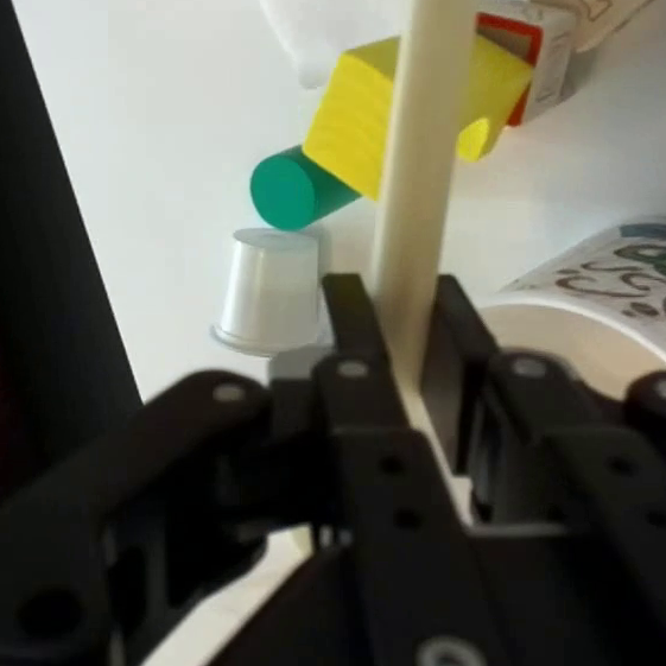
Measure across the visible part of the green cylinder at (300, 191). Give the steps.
True size ≈ 2.8 cm
Opposite edges: (279, 152), (316, 221)
Size in the image = sqrt((316 - 279)^2 + (221 - 152)^2) = 78 px
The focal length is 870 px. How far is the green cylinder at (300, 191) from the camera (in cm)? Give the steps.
Distance from the camera = focal length * true size / size in the image = 870 * 2.8 / 78 = 31.2 cm
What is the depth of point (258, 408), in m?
0.118
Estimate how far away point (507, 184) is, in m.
0.326
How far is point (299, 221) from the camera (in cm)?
31.8
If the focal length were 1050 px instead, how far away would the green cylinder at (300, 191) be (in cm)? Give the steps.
Distance from the camera = focal length * true size / size in the image = 1050 * 2.8 / 78 = 37.7 cm
